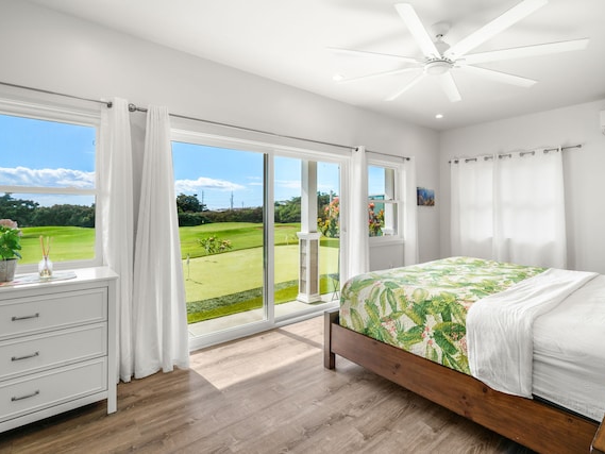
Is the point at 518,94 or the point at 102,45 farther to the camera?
the point at 518,94

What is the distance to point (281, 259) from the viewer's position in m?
3.60

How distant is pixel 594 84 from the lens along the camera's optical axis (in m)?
3.24

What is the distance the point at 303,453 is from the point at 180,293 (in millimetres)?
1508

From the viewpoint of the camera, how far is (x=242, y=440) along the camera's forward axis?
1.75m

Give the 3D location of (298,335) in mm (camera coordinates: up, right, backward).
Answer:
(-1078, -38, -3223)

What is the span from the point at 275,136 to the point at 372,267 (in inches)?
85.1

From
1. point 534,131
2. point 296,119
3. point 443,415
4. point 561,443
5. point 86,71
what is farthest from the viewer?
point 534,131

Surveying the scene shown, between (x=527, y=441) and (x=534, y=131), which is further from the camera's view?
(x=534, y=131)

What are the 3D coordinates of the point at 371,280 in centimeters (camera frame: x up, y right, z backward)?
(-40, 52, -241)

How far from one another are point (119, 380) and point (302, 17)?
2884 mm

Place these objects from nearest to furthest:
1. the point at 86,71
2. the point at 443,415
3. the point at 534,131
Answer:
the point at 443,415
the point at 86,71
the point at 534,131

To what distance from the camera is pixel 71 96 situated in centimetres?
230

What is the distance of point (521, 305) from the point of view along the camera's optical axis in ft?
5.69

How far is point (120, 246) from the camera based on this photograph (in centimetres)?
237

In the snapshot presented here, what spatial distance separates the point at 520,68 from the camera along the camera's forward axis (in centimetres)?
295

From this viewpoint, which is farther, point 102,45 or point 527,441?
point 102,45

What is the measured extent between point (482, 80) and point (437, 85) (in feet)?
1.37

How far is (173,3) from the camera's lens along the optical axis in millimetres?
2150

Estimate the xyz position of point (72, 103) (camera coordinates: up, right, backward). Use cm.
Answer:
(86, -159, -231)

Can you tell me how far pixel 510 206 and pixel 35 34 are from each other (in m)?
5.18

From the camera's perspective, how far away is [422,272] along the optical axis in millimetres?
2714

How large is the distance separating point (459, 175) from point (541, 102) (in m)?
1.36
